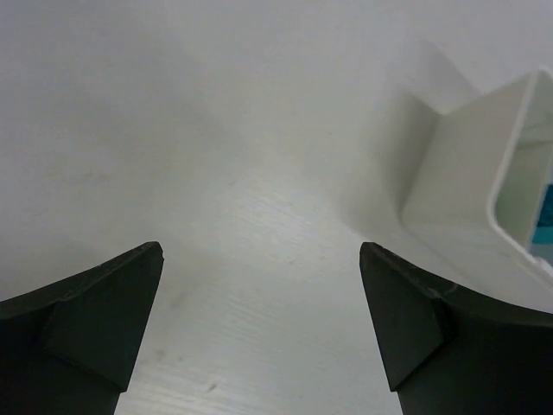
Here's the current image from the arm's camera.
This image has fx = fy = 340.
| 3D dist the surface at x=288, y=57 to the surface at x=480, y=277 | 27 centimeters. |
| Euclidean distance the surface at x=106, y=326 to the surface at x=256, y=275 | 15 centimeters. |
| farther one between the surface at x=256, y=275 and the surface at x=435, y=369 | The surface at x=256, y=275. |
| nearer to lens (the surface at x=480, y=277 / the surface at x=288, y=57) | The surface at x=288, y=57. |
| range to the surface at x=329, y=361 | 27 centimeters. |
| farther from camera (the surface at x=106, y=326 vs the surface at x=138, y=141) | The surface at x=138, y=141. |
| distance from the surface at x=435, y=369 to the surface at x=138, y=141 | 20 centimeters. |
